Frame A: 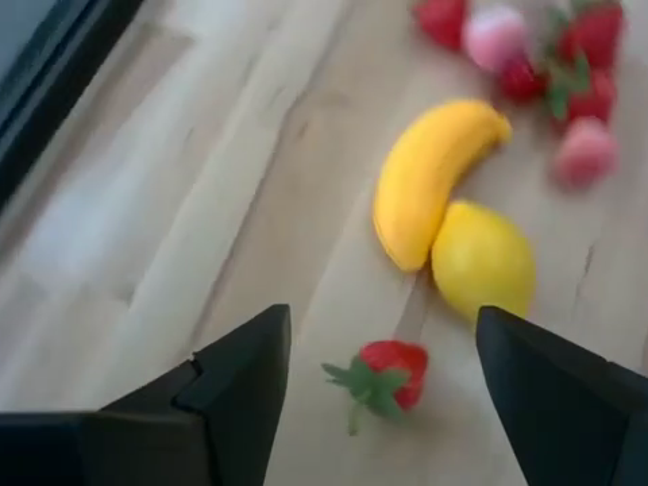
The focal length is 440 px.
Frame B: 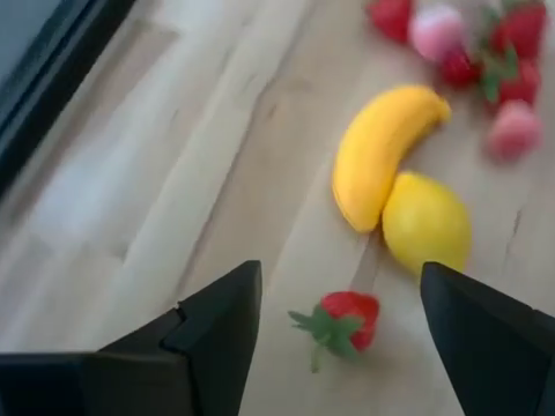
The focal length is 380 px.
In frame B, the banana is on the right.
